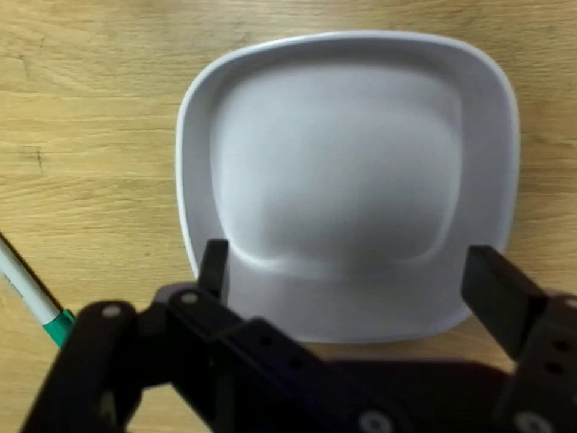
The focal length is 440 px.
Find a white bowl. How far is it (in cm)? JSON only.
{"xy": [342, 150], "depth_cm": 28.9}
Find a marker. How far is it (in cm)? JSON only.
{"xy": [17, 277], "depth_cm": 33.7}
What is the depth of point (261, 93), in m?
0.281
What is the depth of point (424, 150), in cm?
28.4
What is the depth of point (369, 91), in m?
0.273
